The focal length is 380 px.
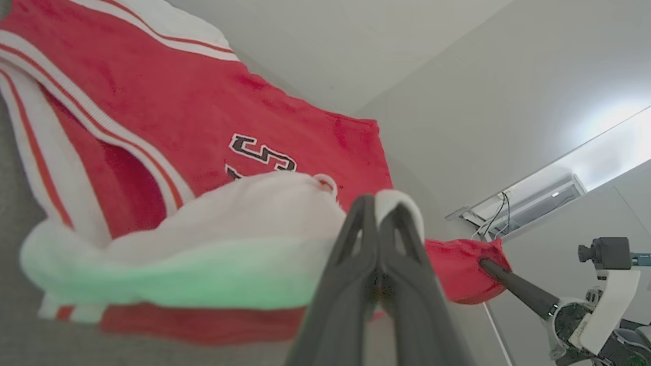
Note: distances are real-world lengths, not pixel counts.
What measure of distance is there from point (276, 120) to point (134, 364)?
245 mm

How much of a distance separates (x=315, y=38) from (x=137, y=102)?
445 millimetres

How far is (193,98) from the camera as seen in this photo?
29.7 cm

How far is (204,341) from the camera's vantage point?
21.1 cm

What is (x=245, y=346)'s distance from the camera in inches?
8.96

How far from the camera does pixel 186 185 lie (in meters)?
0.242

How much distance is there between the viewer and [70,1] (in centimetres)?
25.9

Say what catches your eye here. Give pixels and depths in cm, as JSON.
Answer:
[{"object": "garment", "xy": [145, 99], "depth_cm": 26.0}]

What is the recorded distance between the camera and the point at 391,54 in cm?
69.6

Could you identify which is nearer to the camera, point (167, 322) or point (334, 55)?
point (167, 322)

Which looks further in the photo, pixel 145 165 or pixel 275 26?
pixel 275 26

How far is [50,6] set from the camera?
0.802ft

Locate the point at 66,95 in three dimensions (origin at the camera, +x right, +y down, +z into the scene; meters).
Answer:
(-0.136, -0.047, 0.218)

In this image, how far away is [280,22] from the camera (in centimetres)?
60.5

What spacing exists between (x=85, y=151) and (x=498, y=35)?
2.336ft

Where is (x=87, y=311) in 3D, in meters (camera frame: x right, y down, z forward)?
(-0.099, 0.054, 0.174)

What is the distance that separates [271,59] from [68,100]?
1.555 feet

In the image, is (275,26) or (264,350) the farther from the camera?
(275,26)
